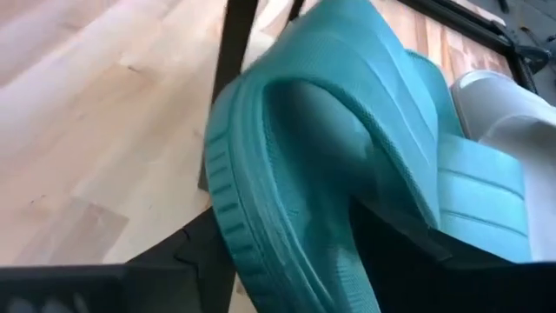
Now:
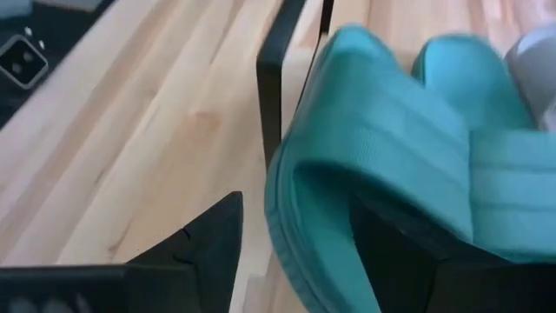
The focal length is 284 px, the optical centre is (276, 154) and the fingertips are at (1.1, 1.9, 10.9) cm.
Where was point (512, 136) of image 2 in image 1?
[466, 143]
